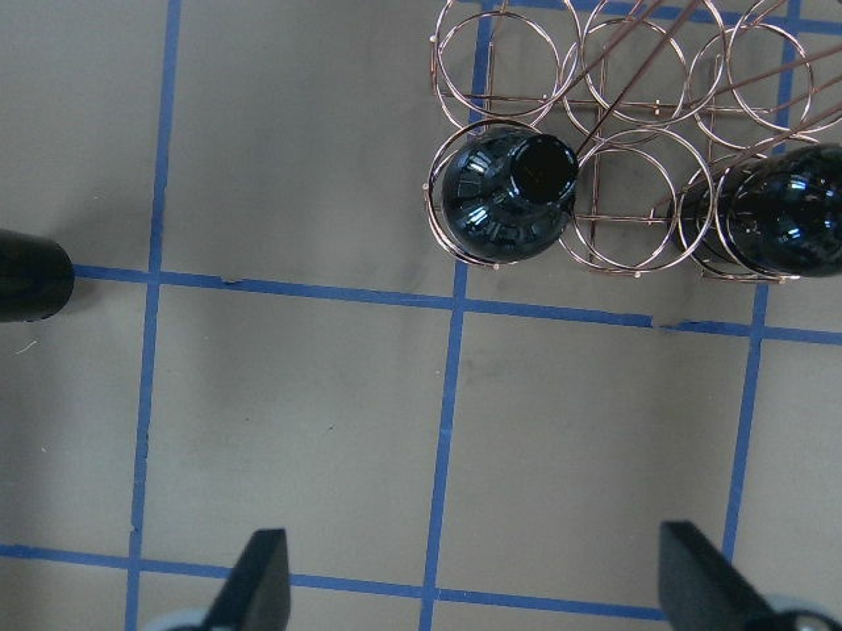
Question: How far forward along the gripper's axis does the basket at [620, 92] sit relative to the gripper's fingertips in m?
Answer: 0.331

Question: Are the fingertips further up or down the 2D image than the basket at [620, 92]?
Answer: down

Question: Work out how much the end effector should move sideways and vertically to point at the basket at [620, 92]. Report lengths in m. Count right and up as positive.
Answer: +0.139, +0.202

